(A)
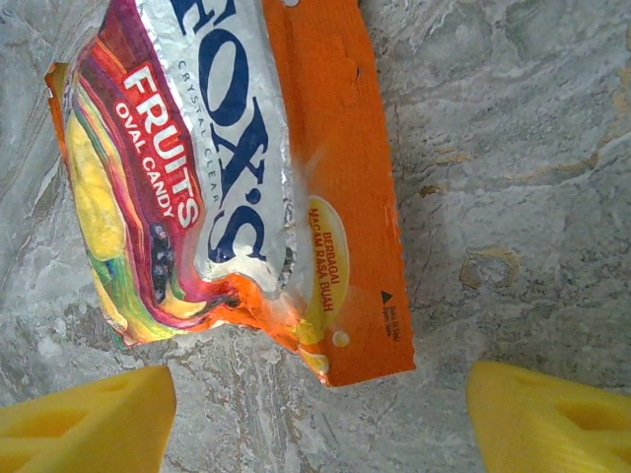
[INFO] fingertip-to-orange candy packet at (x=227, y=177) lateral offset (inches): left: 0.9
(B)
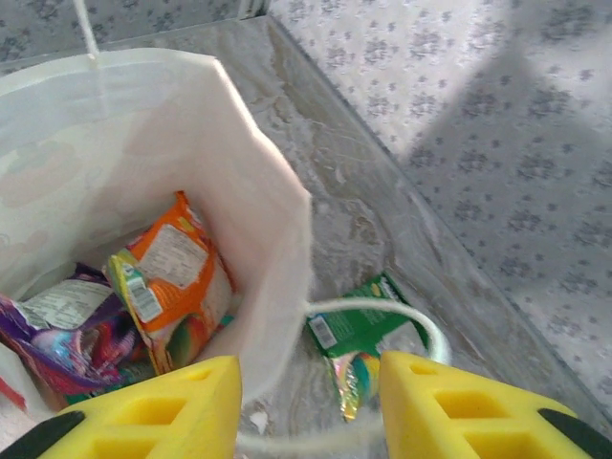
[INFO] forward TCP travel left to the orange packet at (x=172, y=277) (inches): 7.9
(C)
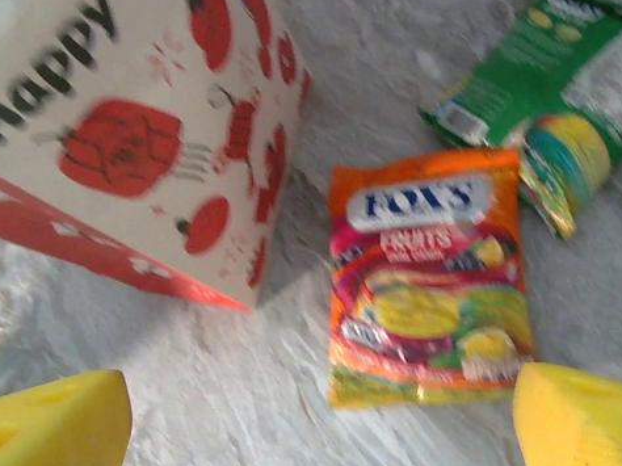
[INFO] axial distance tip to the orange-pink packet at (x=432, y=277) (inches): 7.9
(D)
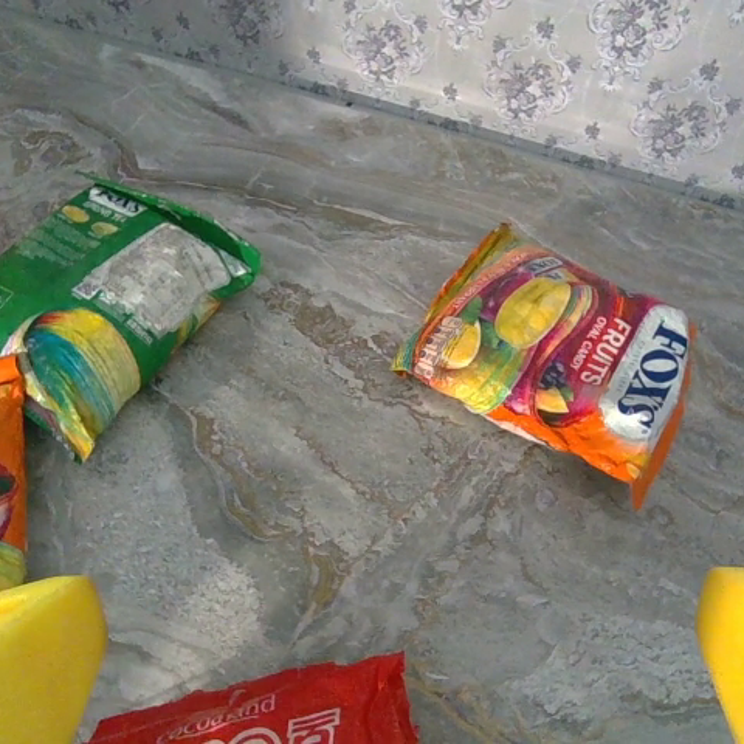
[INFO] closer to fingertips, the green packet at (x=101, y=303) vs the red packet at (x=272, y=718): red packet
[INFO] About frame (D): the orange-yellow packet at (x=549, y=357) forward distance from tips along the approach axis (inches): 9.0
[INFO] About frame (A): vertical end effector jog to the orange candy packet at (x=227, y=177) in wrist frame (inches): up: 1.8
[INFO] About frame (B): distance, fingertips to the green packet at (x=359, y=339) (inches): 14.3
